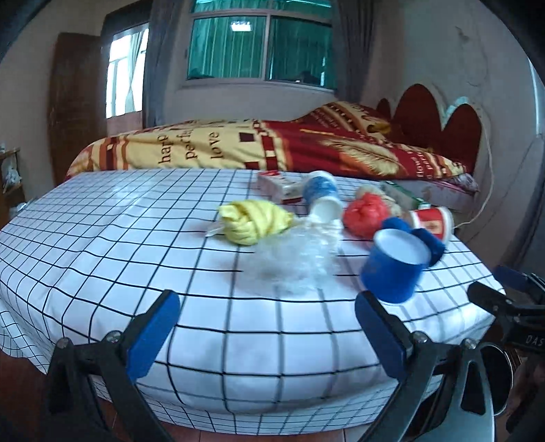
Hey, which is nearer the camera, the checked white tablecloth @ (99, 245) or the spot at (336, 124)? checked white tablecloth @ (99, 245)
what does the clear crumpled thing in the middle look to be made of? It looks like thin, see-through plastic.
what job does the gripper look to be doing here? probably picking up or sorting clutter
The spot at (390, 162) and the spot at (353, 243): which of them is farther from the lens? spot at (390, 162)
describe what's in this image Black and blue gripper fingers reach toward a cluster of household items, including a blue mug, a clear plastic bag and yellow and red crumpled things, on a white surface with a dark grid pattern, with a bed and a curtained window behind.
